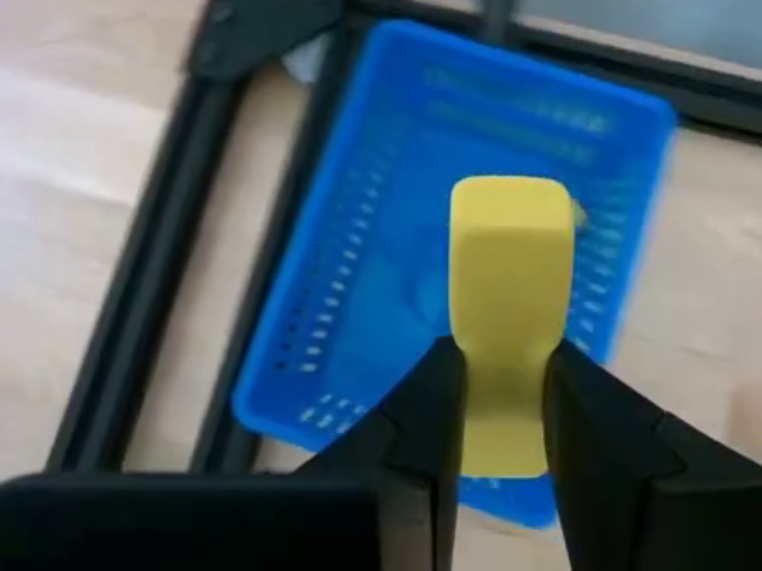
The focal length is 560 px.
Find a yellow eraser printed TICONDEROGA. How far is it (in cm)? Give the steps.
Pixel: (512, 216)
Opposite edges: (452, 325), (563, 328)
Apparent size = √((563 - 452)² + (328 - 325)²) = 111 px
Physical size ≈ 1.9 cm
Depth = focal length × physical size / apparent size = 560 × 1.9 / 111 = 9.6 cm
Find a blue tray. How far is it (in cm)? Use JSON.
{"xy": [462, 111], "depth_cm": 24.3}
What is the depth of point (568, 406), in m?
0.08
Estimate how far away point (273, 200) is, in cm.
24.5
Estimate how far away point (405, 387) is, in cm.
8.2
